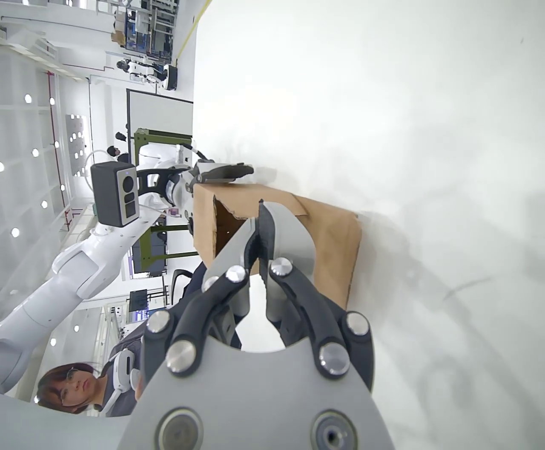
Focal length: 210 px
Relative to the camera, the spot at pixel (77,259) sits at a depth of 15.5 inches.
Relative to the camera, the spot at pixel (376,201) sits at a depth of 4.9 inches.
Relative to the camera, the spot at pixel (385,276) sits at a depth of 4.8 inches.
Relative to the camera, the spot at pixel (290,244) sits at a depth of 3.8 inches.
Relative to the camera, the spot at pixel (290,13) sits at a depth of 7.2 inches.
Relative to the camera, the spot at pixel (108,275) sits at a depth of 16.2 inches.
Relative to the camera, the spot at pixel (442,39) sits at a depth of 3.4 inches.
The 3D distance between the spot at pixel (290,244) and the spot at pixel (385,276) comes to 2.9 inches.
